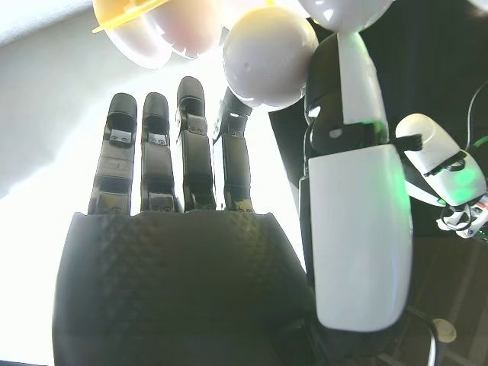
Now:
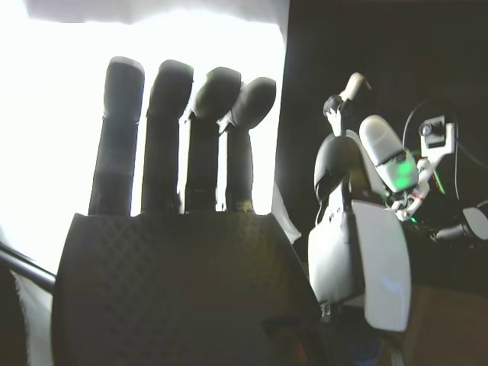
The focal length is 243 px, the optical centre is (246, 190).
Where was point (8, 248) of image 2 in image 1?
out of view
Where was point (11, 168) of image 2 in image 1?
[28, 330]
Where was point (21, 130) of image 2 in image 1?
[16, 303]
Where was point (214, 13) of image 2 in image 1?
[137, 79]
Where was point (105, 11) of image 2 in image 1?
[19, 167]
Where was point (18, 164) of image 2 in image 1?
[31, 324]
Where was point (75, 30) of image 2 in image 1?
[4, 205]
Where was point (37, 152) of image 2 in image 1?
[40, 308]
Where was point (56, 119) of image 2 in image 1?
[39, 279]
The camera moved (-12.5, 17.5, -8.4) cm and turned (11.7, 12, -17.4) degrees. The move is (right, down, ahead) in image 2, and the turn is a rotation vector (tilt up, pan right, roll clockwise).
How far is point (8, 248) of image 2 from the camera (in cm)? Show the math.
Same point in image 1: out of view, so can't triangulate
Depth by eye ≈ 33.4 cm
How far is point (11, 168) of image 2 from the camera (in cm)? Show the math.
Same point in image 1: (28, 330)
Lens distortion: too large to triangulate
Depth by eye ≈ 30.2 cm
